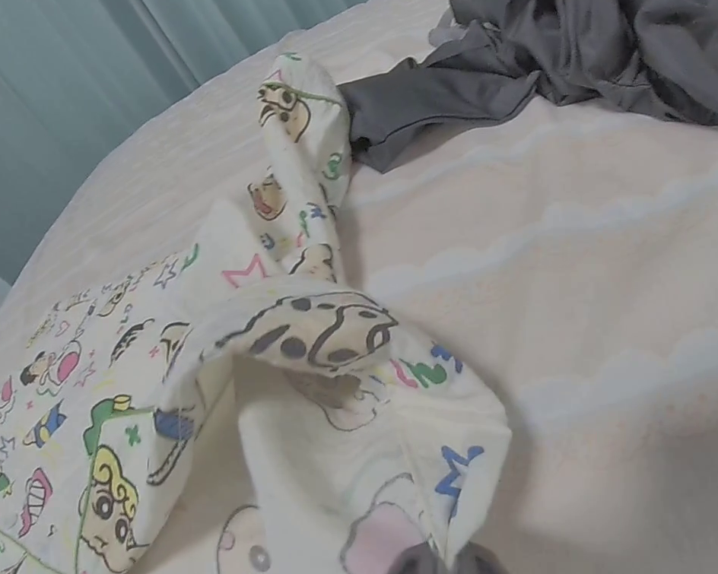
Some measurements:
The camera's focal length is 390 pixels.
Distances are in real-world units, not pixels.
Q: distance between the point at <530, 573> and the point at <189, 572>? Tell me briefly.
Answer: ~133 millimeters
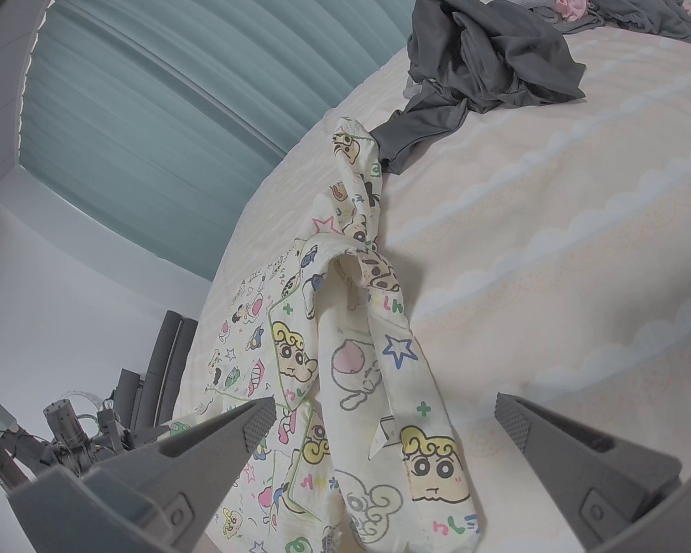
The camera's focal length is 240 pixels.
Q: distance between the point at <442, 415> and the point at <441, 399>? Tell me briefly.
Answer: ~9 millimeters
